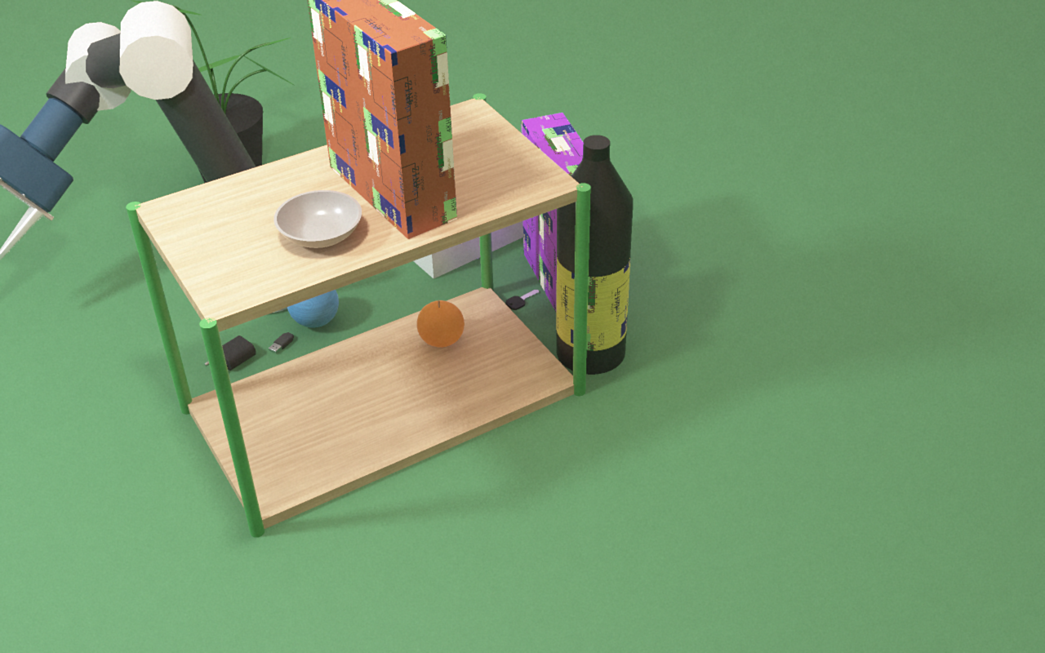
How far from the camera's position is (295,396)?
150.4 cm

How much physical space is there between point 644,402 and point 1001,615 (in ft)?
1.52

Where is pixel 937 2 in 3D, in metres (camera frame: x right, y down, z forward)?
(0.770, -0.602, 2.304)

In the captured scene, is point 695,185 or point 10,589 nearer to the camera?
point 10,589

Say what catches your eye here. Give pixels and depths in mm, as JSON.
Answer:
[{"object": "bottle", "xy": [601, 262], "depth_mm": 1433}, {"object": "plug", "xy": [282, 342], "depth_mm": 1590}]

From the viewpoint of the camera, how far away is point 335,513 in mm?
1382

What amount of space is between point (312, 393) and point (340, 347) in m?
0.09

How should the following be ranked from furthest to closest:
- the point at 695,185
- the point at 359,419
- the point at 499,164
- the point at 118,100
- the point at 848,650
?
the point at 695,185 > the point at 118,100 > the point at 359,419 > the point at 499,164 > the point at 848,650

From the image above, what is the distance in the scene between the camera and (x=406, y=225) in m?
1.25

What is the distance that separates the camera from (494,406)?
4.875ft

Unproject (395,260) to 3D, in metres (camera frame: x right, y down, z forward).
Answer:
(-0.127, -0.066, 1.246)

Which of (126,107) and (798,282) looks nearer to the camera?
(798,282)

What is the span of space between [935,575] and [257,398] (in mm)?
799

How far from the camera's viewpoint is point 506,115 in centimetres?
202.1

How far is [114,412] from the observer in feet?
4.95

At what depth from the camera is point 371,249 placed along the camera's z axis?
125.0 cm

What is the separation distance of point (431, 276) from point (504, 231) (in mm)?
124

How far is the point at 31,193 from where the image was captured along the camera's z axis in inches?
61.05
